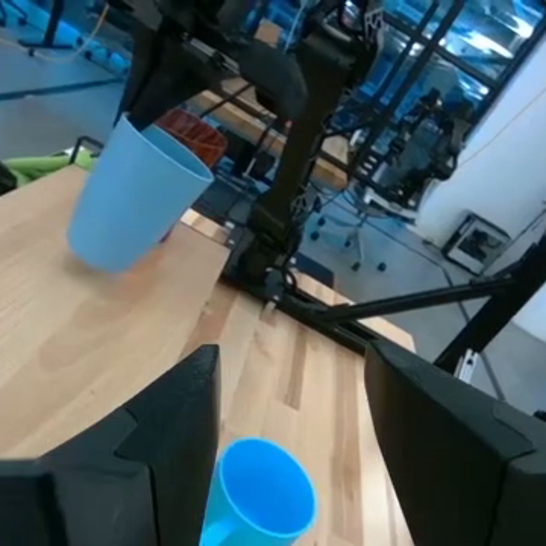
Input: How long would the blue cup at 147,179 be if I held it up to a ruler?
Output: 115 millimeters, roughly.
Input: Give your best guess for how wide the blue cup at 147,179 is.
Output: That'd be about 66 millimeters.
